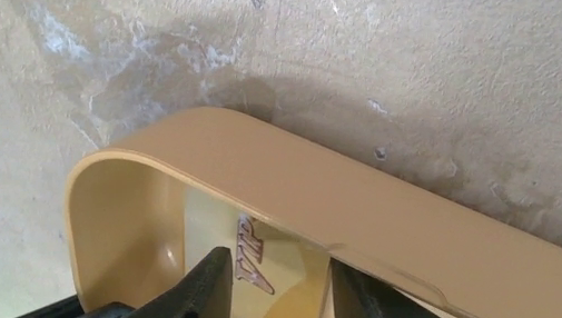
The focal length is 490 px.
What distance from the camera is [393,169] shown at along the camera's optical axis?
0.13m

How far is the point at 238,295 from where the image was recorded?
0.18 metres

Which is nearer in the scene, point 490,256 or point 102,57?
point 490,256

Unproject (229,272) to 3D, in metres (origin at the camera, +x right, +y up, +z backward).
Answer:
(-0.014, -0.032, -0.131)

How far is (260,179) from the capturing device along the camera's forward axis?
12.0cm

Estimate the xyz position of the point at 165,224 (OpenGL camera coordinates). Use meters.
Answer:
(-0.044, -0.025, -0.182)

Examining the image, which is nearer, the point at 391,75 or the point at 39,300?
the point at 391,75

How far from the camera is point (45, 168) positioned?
223 mm

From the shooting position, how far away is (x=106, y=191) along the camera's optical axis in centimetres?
15.7

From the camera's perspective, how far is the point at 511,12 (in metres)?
0.10

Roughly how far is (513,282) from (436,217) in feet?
0.08

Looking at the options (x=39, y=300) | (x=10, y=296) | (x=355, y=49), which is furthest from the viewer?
(x=10, y=296)

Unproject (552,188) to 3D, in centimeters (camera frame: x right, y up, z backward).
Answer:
(6.6, -0.7, -11.5)

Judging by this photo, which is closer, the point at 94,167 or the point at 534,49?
the point at 534,49

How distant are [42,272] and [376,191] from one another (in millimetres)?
228

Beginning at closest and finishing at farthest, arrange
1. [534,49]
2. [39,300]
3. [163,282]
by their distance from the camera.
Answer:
[534,49]
[163,282]
[39,300]

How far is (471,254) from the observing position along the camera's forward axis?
0.11 metres

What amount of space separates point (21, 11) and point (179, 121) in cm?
9.2

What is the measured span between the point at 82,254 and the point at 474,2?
0.14 m

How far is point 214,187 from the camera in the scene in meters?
0.12

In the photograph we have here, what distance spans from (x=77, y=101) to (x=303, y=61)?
0.10m

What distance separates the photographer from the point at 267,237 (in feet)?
0.53
